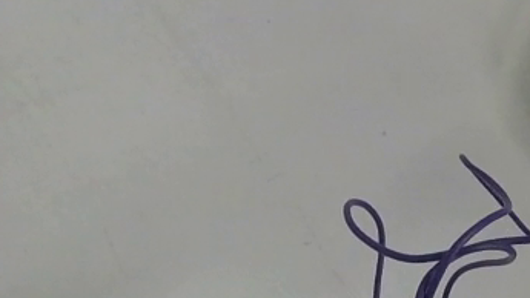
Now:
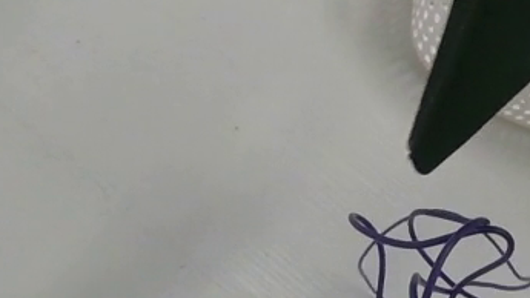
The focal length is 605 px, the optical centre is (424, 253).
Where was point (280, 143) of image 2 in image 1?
[418, 158]
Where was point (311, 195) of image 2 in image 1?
[435, 213]
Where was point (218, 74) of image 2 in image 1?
[378, 81]
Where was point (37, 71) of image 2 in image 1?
[227, 36]
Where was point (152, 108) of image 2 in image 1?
[315, 95]
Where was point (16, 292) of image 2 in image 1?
[156, 223]
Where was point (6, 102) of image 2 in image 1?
[195, 55]
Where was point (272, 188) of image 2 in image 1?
[402, 196]
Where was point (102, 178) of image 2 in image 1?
[256, 144]
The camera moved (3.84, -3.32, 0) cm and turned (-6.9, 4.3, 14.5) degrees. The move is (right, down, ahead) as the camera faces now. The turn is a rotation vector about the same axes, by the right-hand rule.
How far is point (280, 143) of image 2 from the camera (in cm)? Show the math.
Same point in image 1: (418, 158)
Lens distortion: small
Without the rotation = (418, 158) rotated by (6.9, -4.3, -14.5) degrees = (338, 92)
Disparity in x = 338 - 280 = 58 px
Pixels from centre = 338 - 424 = -86 px
Depth = (focal length * move right - pixels from centre * move ahead) / disparity = (605 * 3.84 - (-86) * 0) / 58 = (2323.2 - 0) / 58 = 2323.2 / 58 = 40.1 cm
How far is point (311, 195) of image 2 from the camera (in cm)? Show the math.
Same point in image 1: (435, 213)
Lens distortion: small
Without the rotation = (435, 213) rotated by (6.9, -4.3, -14.5) degrees = (370, 144)
Disparity in x = 370 - 311 = 59 px
Pixels from centre = 370 - 424 = -54 px
Depth = (focal length * move right - pixels from centre * move ahead) / disparity = (605 * 3.84 - (-54) * 0) / 59 = (2323.2 - 0) / 59 = 2323.2 / 59 = 39.4 cm
